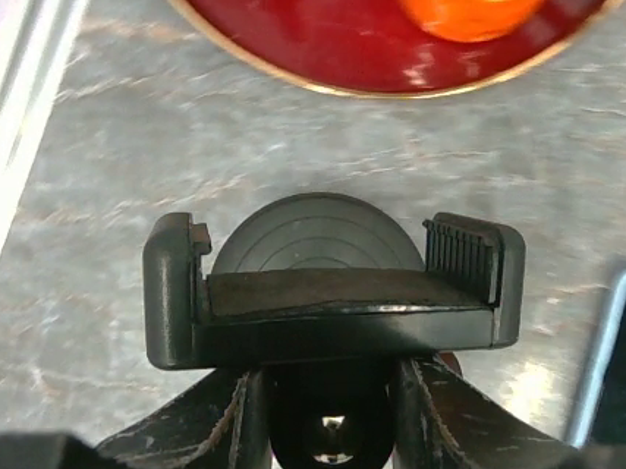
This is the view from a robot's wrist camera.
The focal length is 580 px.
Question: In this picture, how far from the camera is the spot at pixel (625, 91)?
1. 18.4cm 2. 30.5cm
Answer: 2

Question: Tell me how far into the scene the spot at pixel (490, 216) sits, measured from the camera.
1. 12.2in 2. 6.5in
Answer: 1

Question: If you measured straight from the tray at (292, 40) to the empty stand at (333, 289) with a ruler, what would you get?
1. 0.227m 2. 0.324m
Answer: 1

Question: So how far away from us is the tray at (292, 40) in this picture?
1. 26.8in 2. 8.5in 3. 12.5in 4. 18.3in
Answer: 3

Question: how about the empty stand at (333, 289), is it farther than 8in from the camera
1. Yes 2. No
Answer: 2

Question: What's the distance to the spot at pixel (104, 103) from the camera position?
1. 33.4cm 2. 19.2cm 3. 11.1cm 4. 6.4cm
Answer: 1

